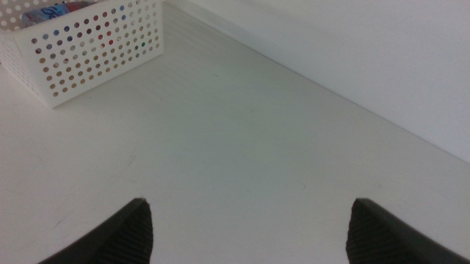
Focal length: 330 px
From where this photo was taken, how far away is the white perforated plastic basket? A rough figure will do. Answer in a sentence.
The z-distance from the camera to the white perforated plastic basket is 48 cm.
